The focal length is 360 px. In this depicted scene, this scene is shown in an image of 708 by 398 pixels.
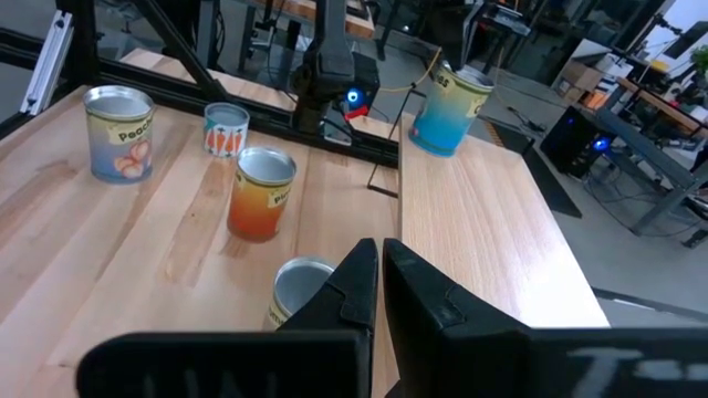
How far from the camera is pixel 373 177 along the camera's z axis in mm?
639

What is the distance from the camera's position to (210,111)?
53.0cm

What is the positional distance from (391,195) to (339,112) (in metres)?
0.214

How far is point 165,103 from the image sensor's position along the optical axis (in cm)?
59.6

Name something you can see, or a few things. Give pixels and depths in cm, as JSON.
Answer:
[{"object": "tabletop", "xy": [221, 290], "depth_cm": 37.7}]

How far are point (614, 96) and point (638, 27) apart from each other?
1490mm

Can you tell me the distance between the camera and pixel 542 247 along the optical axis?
37.0 centimetres

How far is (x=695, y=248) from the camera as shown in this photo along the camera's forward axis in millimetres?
2970

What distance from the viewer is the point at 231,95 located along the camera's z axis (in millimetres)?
631

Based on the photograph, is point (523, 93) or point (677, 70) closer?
point (677, 70)

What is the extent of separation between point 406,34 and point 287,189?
4.667 metres

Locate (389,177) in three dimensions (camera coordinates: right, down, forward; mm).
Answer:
(71, -40, 657)

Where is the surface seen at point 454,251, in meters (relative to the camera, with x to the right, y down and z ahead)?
(0.091, 0.046, 0.317)

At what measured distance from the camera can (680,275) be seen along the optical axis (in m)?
2.543

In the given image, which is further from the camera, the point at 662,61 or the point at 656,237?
the point at 662,61

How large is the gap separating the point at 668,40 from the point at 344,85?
453.6 centimetres

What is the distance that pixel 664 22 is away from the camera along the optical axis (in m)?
3.609

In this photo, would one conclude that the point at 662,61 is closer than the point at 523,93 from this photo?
Yes
